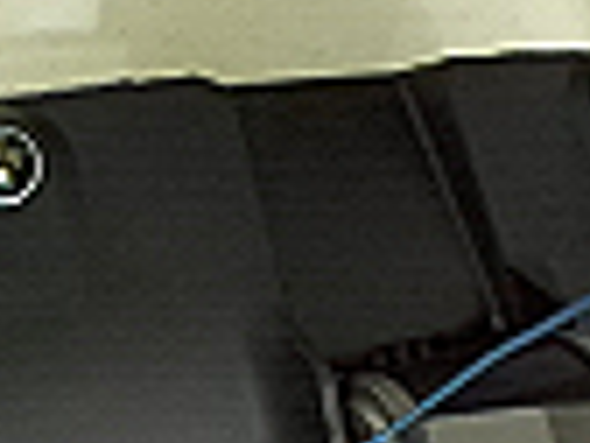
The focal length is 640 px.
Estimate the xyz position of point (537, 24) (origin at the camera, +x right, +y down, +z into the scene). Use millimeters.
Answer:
(359, -292, 991)

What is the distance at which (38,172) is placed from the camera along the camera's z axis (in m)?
0.41

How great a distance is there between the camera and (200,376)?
1.335 feet

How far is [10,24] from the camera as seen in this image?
0.71m

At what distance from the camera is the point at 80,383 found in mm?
392

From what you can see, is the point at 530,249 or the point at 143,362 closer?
the point at 143,362

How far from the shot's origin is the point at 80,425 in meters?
0.38

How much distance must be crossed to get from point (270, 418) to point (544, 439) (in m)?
0.17

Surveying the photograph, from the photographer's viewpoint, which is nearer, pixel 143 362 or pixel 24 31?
pixel 143 362

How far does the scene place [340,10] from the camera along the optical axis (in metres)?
0.87

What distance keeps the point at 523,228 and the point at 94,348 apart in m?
0.34

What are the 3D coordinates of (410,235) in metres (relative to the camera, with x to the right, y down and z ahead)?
(0.093, 0.012, 0.524)

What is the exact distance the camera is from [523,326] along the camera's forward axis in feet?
1.63

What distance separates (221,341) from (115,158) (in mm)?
146

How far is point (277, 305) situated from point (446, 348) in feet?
0.47

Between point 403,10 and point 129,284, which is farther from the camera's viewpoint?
point 403,10

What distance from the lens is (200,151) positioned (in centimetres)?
45.8
